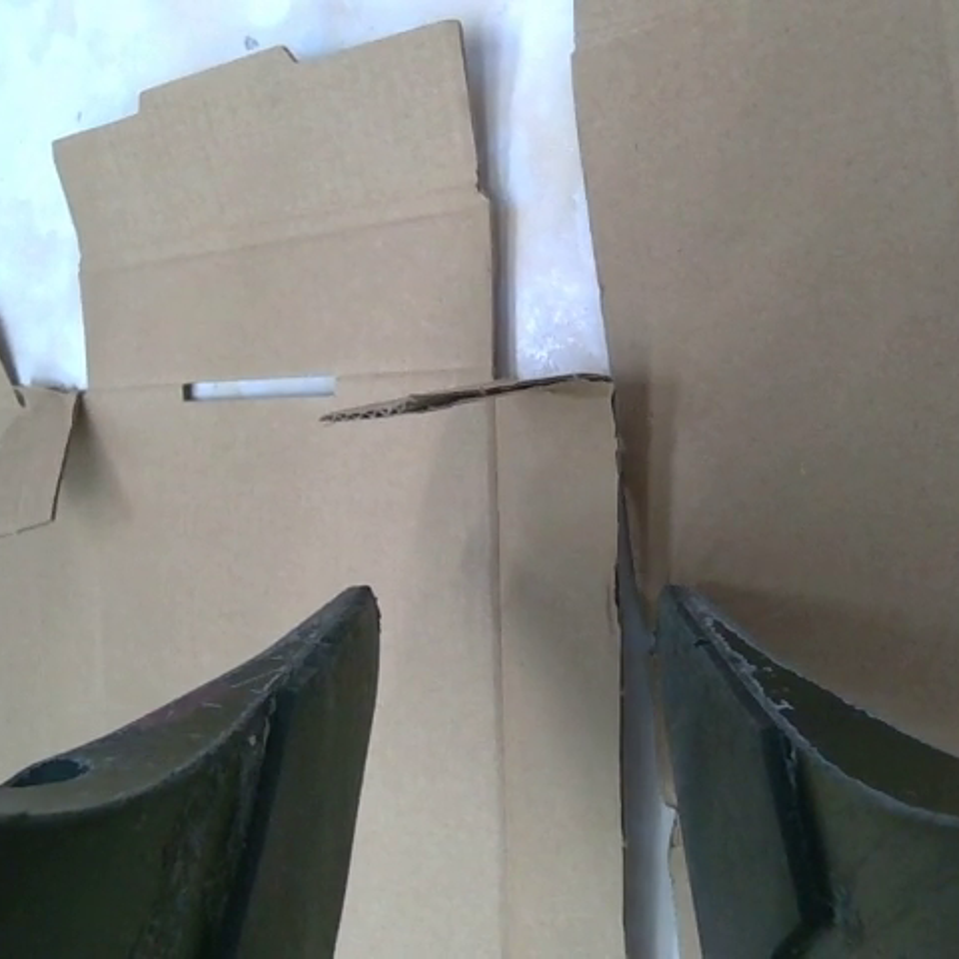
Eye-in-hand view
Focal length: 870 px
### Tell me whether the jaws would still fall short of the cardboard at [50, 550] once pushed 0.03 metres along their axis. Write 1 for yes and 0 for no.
1

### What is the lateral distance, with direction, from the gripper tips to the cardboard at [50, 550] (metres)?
My estimate is 0.135 metres to the left.

